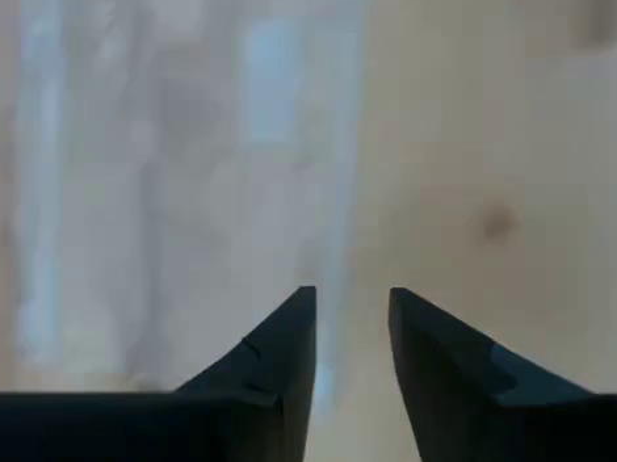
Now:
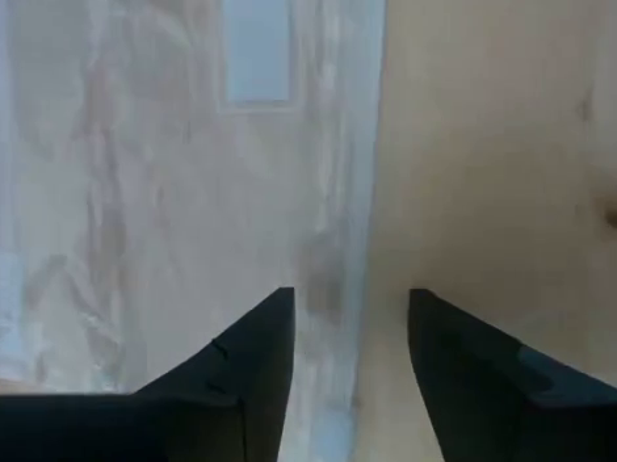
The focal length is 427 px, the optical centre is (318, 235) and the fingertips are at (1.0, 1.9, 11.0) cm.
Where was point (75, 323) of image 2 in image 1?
[106, 317]
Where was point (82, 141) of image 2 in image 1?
[123, 171]
